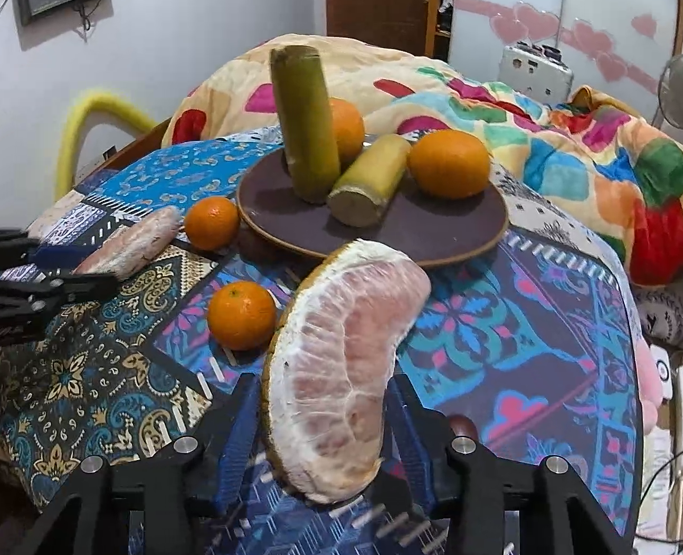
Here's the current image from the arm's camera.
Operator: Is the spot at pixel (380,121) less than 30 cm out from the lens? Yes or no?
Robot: No.
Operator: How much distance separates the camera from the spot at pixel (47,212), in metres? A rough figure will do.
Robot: 0.41 m.
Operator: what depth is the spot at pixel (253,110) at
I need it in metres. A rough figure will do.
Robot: 0.53 m.
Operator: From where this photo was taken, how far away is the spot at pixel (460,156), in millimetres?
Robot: 211 mm.
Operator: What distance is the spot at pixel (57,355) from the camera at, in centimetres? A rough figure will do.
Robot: 14 cm.
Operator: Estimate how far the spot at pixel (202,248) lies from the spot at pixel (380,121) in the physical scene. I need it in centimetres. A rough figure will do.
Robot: 34 cm.
